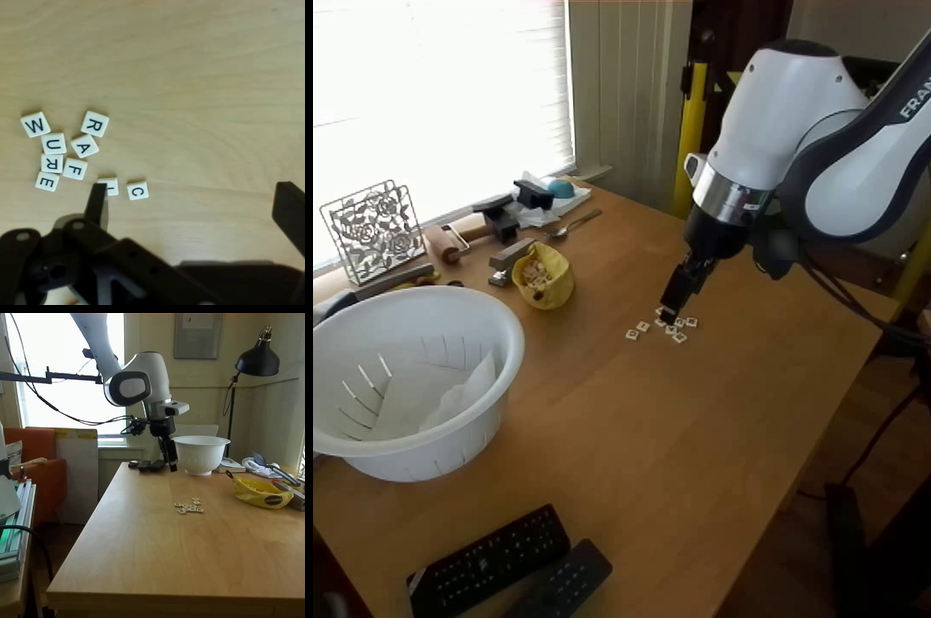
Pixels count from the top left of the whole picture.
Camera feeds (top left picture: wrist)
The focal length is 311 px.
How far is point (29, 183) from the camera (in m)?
0.288
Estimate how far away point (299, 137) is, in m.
0.280
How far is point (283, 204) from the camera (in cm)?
15.0
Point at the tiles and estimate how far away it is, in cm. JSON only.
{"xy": [74, 168], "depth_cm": 28.0}
